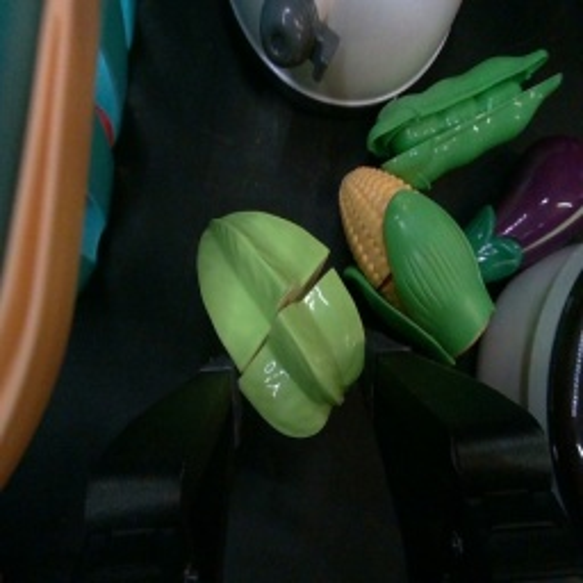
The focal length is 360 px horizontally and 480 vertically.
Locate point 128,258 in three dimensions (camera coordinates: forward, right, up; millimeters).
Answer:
(168, -77, 13)

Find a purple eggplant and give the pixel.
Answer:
(543, 194)

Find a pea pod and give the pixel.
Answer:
(467,108)

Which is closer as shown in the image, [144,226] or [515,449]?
[515,449]

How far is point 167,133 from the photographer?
0.562 feet

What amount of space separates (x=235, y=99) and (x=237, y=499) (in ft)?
0.480

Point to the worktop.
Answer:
[169,297]

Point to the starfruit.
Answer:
(288, 319)

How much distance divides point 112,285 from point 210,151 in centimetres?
6.7

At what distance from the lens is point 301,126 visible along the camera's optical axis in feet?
0.584

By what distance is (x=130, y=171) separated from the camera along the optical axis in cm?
16.9

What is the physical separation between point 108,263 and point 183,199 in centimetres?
4.2

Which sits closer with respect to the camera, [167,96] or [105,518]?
[105,518]

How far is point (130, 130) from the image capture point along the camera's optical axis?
0.169 m

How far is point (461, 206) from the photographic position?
18.5 centimetres

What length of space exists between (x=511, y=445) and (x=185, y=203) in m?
0.149

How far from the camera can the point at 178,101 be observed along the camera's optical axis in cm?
17.2

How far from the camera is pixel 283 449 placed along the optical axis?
0.569 ft

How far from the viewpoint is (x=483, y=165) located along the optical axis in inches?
7.37

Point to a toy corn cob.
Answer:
(413, 247)

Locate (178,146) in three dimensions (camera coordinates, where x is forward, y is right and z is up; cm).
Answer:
(17.2, -5.5, 5.3)
